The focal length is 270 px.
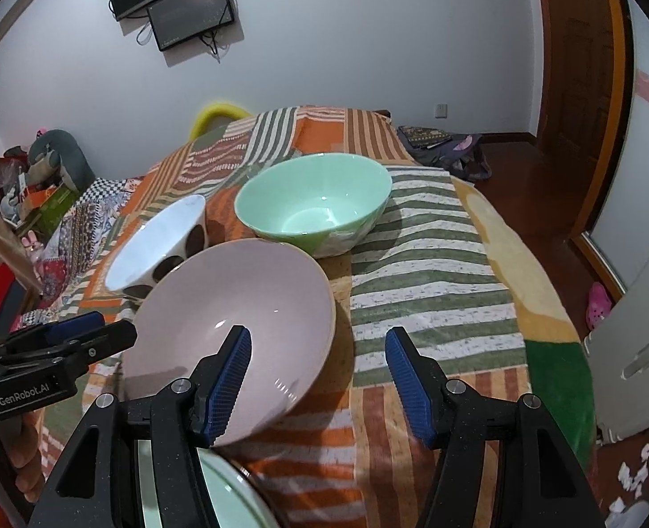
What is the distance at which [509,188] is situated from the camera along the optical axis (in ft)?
3.96

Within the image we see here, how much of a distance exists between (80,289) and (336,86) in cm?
140.6

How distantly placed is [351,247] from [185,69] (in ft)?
4.68

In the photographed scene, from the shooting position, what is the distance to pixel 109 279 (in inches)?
9.08

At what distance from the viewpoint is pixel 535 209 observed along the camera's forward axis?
1.08m

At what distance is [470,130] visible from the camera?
4.905 feet

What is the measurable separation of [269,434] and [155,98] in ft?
5.22

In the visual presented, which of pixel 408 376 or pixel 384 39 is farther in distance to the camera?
pixel 384 39

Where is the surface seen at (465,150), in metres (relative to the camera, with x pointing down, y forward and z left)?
(-0.542, 1.119, -0.680)

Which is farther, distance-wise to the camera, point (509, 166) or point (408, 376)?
point (509, 166)

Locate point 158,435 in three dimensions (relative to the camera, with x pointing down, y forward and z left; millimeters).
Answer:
(43, 50, 42)

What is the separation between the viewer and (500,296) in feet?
0.59

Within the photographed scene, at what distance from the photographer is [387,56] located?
1.12 meters

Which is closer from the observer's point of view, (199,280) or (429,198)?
(199,280)

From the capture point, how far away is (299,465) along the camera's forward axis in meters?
0.13

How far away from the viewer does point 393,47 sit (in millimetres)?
1088

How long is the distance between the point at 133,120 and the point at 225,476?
1674 mm
